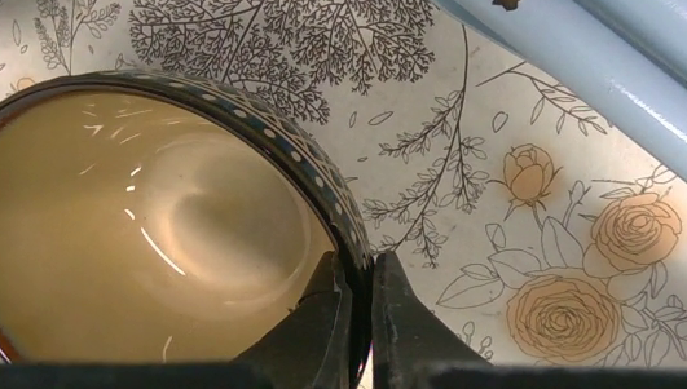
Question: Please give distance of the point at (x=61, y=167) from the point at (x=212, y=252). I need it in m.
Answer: 0.053 m.

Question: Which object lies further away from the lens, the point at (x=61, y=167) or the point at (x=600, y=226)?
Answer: The point at (x=600, y=226).

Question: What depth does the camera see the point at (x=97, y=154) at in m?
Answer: 0.160 m.

